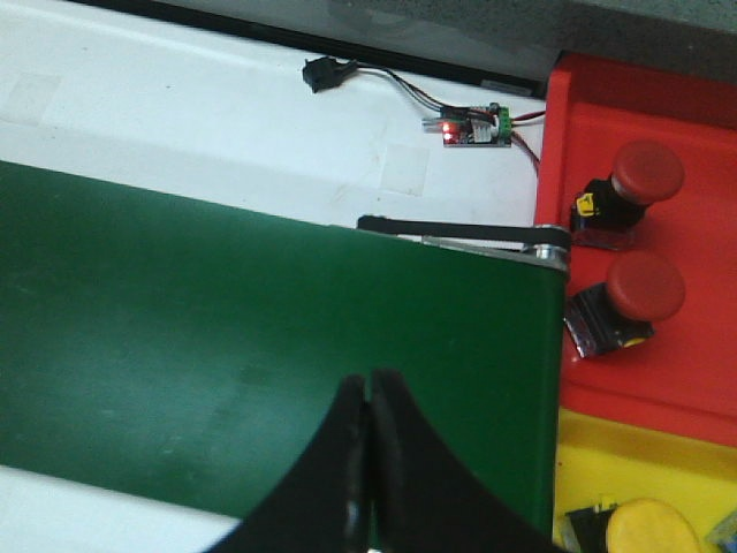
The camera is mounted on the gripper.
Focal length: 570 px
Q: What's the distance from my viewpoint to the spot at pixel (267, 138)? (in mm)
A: approximately 408 millimetres
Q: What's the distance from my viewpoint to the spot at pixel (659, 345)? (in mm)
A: approximately 345 millimetres
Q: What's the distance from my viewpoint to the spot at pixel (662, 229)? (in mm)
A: approximately 379 millimetres
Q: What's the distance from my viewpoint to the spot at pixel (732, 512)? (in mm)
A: approximately 306 millimetres
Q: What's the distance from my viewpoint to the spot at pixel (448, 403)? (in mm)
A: approximately 262 millimetres
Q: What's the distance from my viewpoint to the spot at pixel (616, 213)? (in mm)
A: approximately 330 millimetres
